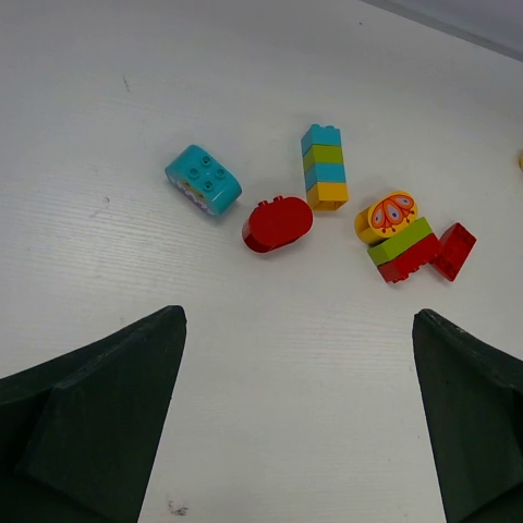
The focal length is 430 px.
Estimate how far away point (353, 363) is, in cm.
42.0
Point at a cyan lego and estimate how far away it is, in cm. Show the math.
Location: (196, 173)
Opposite edges: (179, 157), (230, 205)
Apparent size = sqrt((230 - 179)**2 + (205 - 157)**2) = 70 px
Physical size ~ 5.9 cm
Depth = focal length * physical size / apparent size = 430 * 5.9 / 70 = 36.2 cm
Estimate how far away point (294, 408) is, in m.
0.391
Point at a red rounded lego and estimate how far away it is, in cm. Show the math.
Location: (276, 223)
Opposite edges: (243, 235), (311, 209)
Apparent size = sqrt((311 - 243)**2 + (235 - 209)**2) = 73 px
Physical size ~ 6.7 cm
Depth = focal length * physical size / apparent size = 430 * 6.7 / 73 = 39.5 cm
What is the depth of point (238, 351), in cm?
38.2
